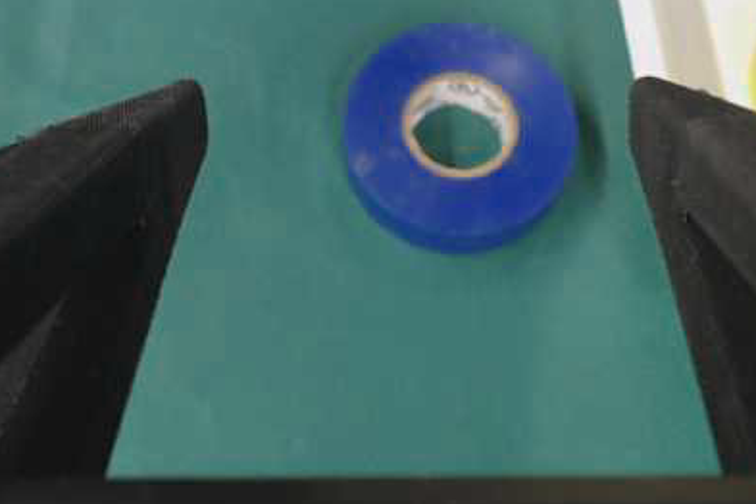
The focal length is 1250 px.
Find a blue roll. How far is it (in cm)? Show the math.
Location: (447, 208)
Edge pixels: (345, 138), (576, 138)
Size in pixels = 576 - 345 = 231 px
Real size ~ 7.2 cm
Depth = focal length * real size / size in pixels = 1250 * 7.2 / 231 = 39.0 cm
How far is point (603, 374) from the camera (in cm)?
37.6
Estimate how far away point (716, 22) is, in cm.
43.6
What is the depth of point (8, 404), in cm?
12.0
